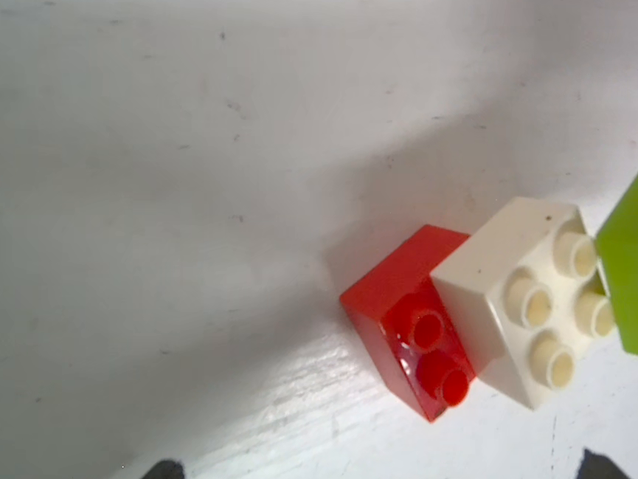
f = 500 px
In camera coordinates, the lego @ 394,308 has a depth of 11 centimetres.
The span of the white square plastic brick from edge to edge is 3 centimetres.
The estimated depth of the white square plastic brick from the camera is 10 centimetres.
